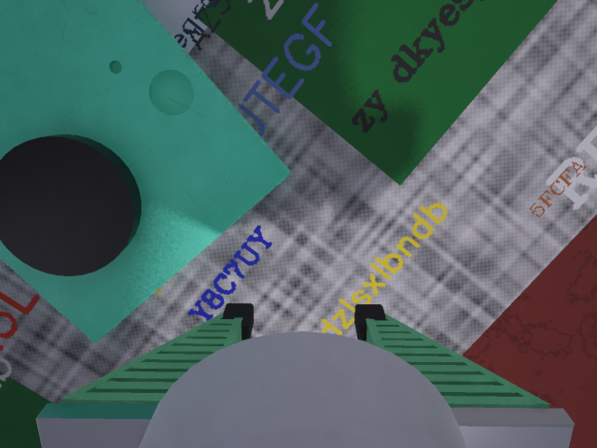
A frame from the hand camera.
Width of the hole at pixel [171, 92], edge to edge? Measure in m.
0.017
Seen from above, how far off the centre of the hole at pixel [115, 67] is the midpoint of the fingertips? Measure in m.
0.110
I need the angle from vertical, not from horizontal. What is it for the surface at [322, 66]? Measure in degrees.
90
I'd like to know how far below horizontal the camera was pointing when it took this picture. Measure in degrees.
75
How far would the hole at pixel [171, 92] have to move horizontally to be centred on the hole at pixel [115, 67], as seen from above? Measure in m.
0.022
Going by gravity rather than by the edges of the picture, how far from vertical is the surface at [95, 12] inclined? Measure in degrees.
90
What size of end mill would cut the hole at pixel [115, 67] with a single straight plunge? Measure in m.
0.005
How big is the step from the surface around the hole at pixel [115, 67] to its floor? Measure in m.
0.003
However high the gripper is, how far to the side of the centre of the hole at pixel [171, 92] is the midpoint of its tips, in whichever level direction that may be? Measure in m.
0.091
